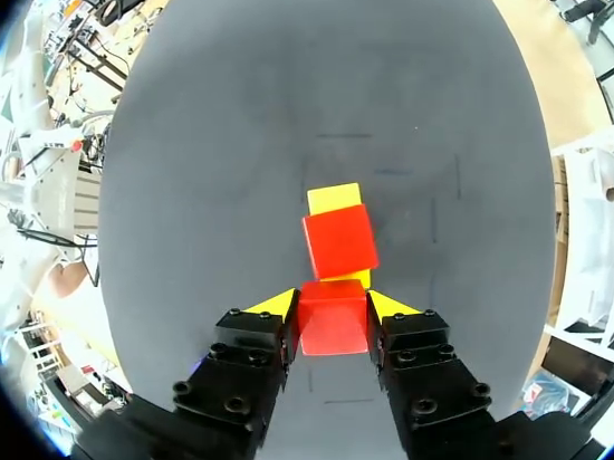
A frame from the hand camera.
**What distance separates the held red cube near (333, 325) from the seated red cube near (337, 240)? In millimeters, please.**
39 millimeters

